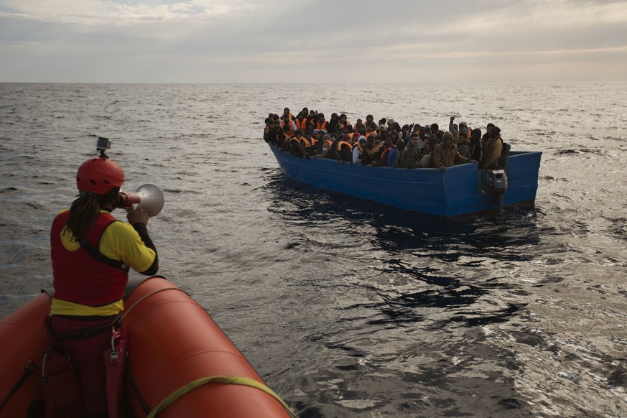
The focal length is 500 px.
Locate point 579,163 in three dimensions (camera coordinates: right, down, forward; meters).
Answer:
(12.08, -2.07, 22.47)

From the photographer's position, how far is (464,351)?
21.8ft

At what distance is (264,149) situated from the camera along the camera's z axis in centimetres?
3225

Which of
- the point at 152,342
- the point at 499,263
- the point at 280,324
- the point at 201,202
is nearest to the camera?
the point at 152,342

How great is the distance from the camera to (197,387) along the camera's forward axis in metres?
3.33

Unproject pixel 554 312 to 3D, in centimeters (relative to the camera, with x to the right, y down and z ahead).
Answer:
(373, 160, 768)

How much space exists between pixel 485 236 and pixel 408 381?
6161 mm

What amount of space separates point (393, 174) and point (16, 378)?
410 inches

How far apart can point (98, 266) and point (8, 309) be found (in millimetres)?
6258

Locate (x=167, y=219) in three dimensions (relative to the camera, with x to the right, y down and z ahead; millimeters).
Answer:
(-4216, 301, 14328)

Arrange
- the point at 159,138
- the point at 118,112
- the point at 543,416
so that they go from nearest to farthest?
the point at 543,416, the point at 159,138, the point at 118,112

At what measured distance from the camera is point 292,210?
15.0m

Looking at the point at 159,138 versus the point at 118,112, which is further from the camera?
the point at 118,112

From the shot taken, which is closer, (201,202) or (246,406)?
(246,406)

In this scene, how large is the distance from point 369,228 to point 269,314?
516cm

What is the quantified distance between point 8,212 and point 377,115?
168 feet

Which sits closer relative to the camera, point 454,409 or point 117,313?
point 117,313

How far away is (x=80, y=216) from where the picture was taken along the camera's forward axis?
10.7 ft

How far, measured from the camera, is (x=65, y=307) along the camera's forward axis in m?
3.46

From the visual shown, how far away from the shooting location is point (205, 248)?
38.1 ft

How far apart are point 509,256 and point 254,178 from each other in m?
13.1

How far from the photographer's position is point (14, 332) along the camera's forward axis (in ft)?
13.6

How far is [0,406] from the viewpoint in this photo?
3.74m
